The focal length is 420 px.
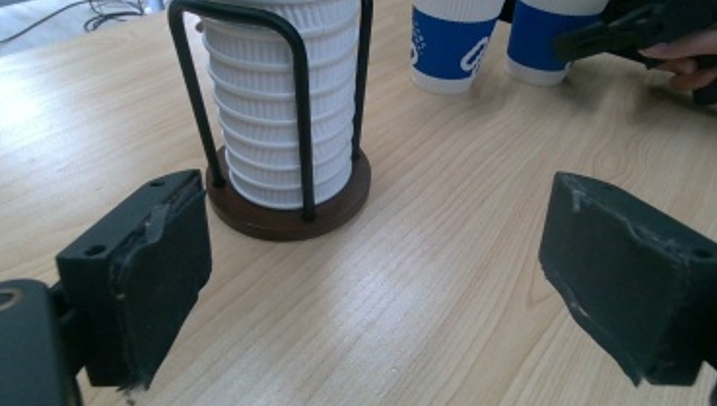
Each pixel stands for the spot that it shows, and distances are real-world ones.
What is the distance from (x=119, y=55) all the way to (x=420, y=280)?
1.202 feet

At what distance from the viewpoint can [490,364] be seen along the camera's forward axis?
0.202m

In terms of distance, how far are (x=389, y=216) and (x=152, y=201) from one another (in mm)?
196

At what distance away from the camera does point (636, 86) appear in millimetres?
413

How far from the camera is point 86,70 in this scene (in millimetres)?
378

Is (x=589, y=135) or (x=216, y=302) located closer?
(x=216, y=302)

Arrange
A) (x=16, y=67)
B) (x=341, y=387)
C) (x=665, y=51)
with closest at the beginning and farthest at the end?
(x=341, y=387)
(x=665, y=51)
(x=16, y=67)

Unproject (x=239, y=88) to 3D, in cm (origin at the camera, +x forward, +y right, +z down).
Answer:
(20.1, -5.7, -5.5)

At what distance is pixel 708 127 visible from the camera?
368 millimetres

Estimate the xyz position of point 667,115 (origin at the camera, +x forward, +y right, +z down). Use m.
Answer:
(0.378, 0.275, -0.078)

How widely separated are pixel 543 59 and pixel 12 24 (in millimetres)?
2304

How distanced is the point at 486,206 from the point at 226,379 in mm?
186

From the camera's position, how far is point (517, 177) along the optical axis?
302 mm

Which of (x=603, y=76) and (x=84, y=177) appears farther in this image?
(x=603, y=76)

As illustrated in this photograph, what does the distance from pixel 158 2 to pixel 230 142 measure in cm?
188.3

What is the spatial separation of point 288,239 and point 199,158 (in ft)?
0.346

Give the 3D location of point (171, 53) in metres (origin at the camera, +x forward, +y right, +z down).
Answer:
(0.412, -0.185, -0.149)

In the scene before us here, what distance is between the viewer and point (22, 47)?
64.60 inches

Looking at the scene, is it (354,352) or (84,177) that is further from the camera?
(84,177)

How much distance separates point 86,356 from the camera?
0.068m

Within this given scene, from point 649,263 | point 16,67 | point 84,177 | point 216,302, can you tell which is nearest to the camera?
point 649,263

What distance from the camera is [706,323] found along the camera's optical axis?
62mm

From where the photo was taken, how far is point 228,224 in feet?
0.832
